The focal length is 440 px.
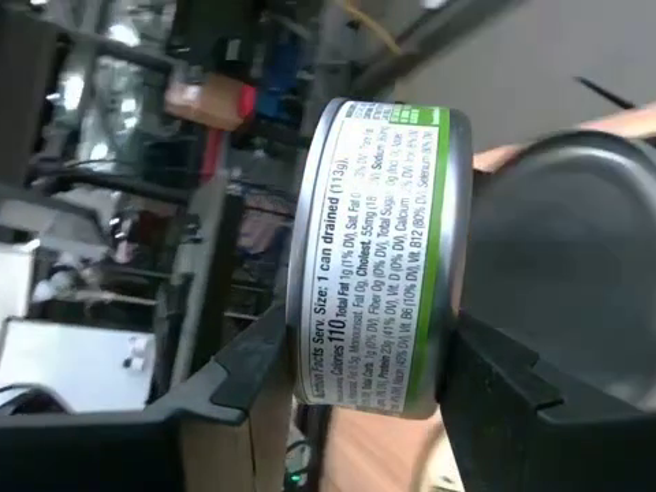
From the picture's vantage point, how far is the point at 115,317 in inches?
115.75

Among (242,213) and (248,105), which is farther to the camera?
(248,105)

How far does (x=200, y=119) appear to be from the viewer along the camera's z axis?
6.877 feet

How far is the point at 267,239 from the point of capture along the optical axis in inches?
130.94

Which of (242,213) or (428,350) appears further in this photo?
(242,213)

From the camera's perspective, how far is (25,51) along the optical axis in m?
2.535

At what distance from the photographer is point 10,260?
259.0cm

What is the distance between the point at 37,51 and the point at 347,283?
322.1 centimetres

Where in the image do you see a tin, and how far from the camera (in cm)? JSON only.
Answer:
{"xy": [380, 260], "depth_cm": 8.6}

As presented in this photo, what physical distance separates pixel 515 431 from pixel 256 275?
11.277 ft

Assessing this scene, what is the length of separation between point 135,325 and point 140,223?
72.3cm

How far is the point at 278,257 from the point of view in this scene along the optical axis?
337.8 cm

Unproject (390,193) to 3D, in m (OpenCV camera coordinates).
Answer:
(0.012, -0.010, 0.088)

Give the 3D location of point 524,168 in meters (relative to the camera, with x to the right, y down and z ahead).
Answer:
(0.065, -0.026, 0.147)

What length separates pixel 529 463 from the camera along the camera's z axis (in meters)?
0.061

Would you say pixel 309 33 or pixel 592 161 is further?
pixel 309 33

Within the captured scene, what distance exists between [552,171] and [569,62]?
1415 mm

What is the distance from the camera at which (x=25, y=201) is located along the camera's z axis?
2.280ft
